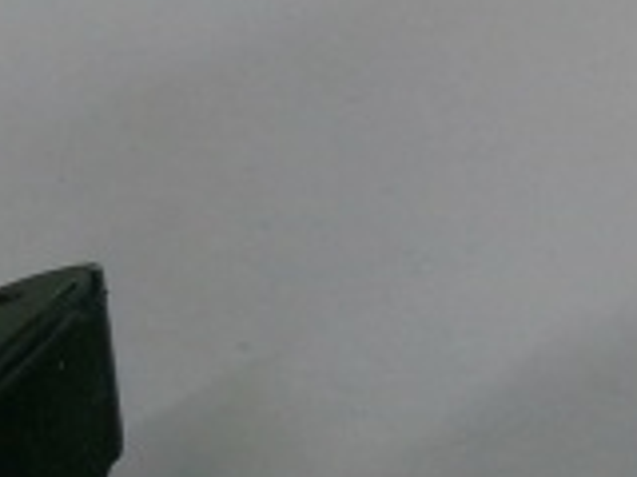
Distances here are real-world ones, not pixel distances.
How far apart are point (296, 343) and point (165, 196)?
32 mm

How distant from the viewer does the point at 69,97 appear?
0.144 meters

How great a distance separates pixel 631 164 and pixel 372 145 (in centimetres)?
4.2

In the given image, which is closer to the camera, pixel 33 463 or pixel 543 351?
pixel 33 463

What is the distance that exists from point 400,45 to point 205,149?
3.8 cm

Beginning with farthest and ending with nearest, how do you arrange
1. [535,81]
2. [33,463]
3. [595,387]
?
[535,81] → [595,387] → [33,463]

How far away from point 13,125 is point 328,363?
0.064 metres

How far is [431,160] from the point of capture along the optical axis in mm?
136

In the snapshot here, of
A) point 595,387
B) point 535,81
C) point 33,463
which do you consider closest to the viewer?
point 33,463

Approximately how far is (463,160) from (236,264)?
39 mm

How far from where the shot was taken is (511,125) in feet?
0.456

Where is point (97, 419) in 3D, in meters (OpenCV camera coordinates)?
(-0.020, 0.017, 0.083)

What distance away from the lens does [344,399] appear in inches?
4.63

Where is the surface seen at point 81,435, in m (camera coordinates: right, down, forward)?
(-0.021, 0.018, 0.081)

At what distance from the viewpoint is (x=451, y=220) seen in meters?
0.131

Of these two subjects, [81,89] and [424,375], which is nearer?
[424,375]

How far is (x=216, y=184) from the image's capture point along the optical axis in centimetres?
13.5

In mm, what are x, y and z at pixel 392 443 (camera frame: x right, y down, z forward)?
(10, 27, 114)

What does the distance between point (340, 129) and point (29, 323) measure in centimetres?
7.4

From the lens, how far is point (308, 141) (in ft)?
0.455

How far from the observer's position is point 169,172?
136 millimetres

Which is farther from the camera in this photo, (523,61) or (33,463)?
(523,61)

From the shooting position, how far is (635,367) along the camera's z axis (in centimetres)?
11.8
